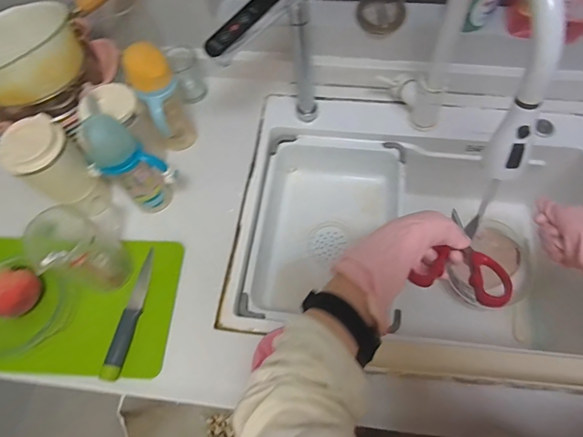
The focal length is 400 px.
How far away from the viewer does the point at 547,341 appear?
70.7cm

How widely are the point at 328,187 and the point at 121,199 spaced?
0.384m

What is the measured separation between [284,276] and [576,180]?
55.9 centimetres

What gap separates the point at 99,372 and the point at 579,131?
87.5cm

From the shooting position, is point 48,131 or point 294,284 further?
point 294,284

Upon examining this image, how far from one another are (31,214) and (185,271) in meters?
0.390

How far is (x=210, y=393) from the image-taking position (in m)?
0.560

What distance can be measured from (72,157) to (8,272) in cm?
18.9

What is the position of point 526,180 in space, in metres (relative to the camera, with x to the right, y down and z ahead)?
(0.477, -0.077, 0.793)

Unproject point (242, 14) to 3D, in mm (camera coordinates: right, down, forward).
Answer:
(-62, -260, 522)

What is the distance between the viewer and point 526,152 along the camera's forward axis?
1.428ft

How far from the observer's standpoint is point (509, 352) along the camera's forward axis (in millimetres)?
532

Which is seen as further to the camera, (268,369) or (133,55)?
(133,55)

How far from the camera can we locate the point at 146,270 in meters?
0.666

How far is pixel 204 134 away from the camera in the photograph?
77.5cm

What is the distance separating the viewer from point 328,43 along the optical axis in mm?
723

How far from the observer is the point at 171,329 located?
2.028 feet

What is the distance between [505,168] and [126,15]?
638 millimetres

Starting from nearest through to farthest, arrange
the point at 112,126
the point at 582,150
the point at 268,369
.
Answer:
the point at 268,369 → the point at 112,126 → the point at 582,150

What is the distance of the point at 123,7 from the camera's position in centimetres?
72.4

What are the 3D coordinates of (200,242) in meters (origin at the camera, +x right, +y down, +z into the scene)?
(-0.149, 0.040, 0.678)

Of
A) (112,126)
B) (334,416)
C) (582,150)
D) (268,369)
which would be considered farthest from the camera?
(582,150)
